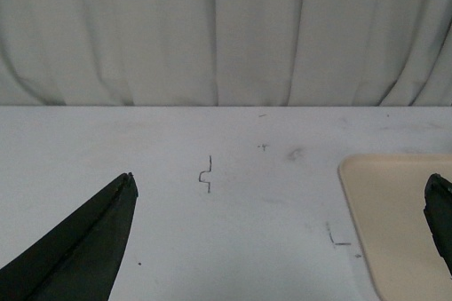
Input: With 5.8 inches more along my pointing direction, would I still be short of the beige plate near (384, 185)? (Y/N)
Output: Y
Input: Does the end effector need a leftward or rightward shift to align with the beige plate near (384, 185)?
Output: From what I can see, right.
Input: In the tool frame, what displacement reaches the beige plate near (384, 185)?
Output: Go 6.9 inches right, 9.8 inches down and 10.3 inches forward.
